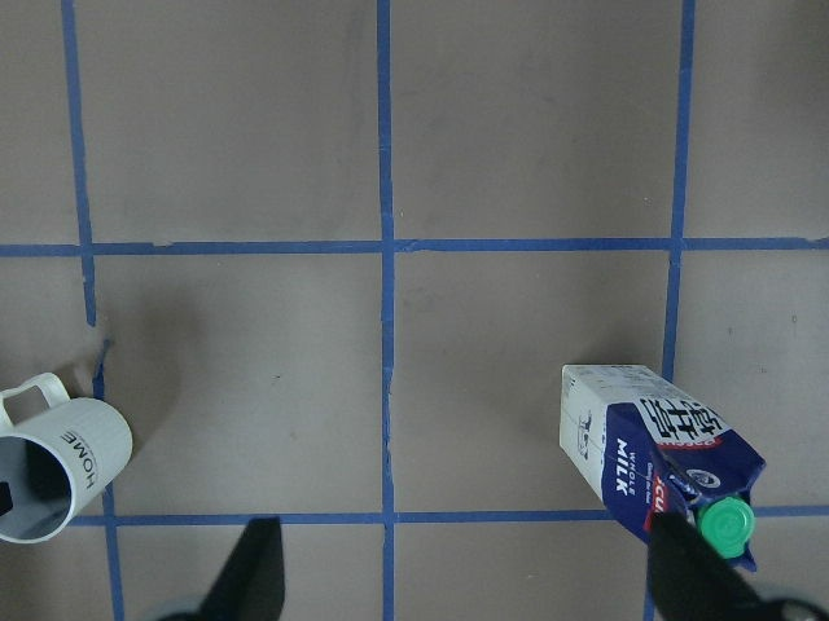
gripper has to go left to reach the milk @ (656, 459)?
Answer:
no
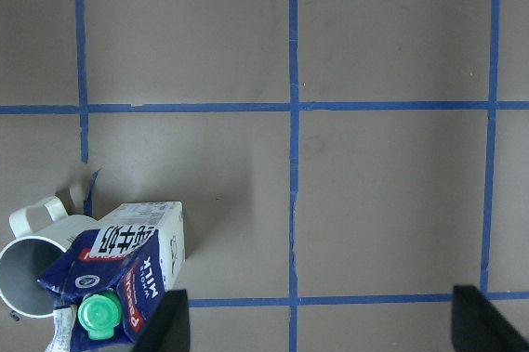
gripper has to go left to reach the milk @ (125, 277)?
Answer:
yes
